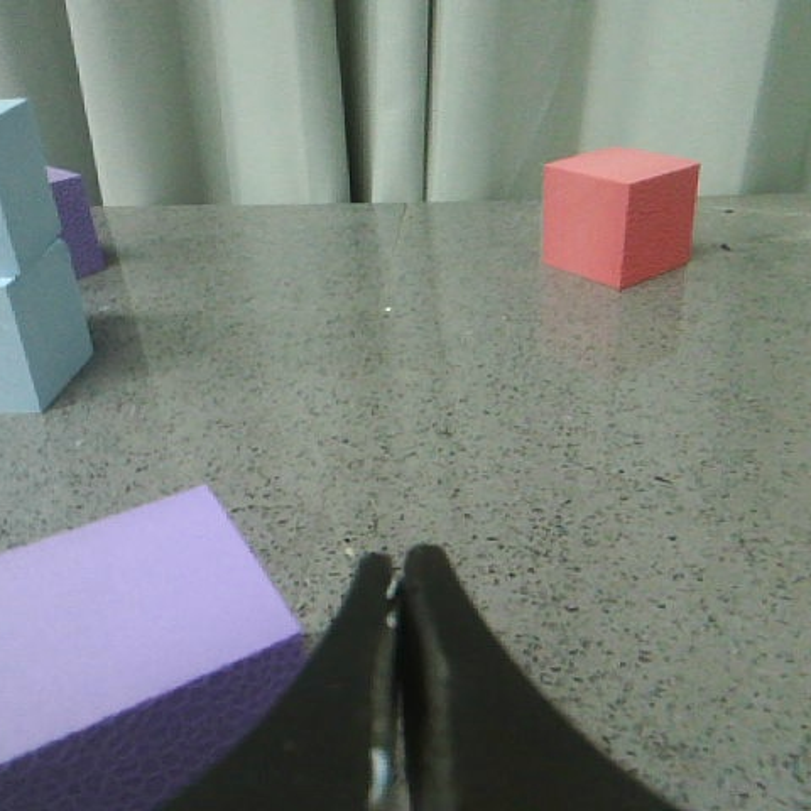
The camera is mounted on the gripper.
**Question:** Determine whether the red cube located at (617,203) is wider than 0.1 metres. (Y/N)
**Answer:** N.

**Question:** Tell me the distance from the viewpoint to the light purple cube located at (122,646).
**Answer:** 0.164 metres.

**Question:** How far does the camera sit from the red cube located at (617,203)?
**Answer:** 0.445 metres.

